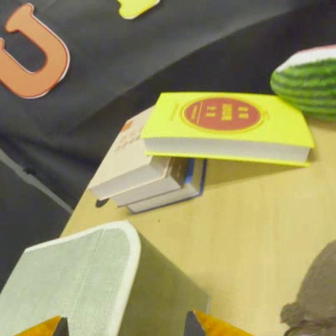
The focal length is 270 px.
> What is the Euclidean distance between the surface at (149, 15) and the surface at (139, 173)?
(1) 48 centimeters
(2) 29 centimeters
(1)
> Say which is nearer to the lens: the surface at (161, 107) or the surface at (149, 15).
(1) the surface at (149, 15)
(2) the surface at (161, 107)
(2)
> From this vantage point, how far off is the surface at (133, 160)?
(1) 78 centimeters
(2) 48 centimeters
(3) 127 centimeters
(2)
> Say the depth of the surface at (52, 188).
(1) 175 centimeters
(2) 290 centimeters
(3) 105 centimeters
(3)
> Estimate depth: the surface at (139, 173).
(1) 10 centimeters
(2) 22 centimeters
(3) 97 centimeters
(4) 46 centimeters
(4)
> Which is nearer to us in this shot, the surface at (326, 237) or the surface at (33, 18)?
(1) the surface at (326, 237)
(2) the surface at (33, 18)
(1)
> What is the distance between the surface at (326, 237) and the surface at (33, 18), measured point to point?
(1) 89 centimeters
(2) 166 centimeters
(1)
